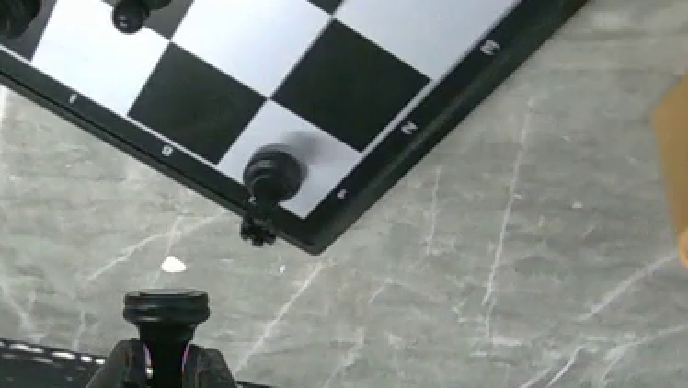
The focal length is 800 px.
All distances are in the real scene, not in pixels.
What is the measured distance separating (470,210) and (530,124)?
38mm

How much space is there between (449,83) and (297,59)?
40 mm

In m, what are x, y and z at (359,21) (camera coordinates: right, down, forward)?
(0.003, -0.043, 0.207)

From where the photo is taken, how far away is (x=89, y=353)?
355 millimetres

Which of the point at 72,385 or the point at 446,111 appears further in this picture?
the point at 72,385

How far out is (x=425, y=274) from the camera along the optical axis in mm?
292

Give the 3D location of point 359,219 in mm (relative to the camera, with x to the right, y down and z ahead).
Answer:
(4, 9, 276)

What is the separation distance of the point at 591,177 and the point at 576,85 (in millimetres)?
34

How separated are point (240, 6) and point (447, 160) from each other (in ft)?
0.28

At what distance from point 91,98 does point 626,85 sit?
149 mm

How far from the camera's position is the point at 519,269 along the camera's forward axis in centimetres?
28.4

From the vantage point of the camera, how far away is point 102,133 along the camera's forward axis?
240mm

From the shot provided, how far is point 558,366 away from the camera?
12.50 inches

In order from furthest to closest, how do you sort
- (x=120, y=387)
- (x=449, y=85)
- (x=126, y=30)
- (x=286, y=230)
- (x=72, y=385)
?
1. (x=72, y=385)
2. (x=286, y=230)
3. (x=449, y=85)
4. (x=126, y=30)
5. (x=120, y=387)

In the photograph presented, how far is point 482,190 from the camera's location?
0.859 ft

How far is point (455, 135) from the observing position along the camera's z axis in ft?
0.81

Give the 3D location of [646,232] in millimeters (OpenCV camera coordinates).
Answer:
(92, 13, 267)

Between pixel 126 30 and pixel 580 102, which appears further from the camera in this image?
pixel 580 102

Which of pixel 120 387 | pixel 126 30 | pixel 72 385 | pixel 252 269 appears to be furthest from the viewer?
pixel 72 385

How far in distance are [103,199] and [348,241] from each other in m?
0.09

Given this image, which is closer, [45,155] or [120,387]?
[120,387]

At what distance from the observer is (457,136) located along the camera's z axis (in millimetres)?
249

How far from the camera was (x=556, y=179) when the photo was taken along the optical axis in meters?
0.26
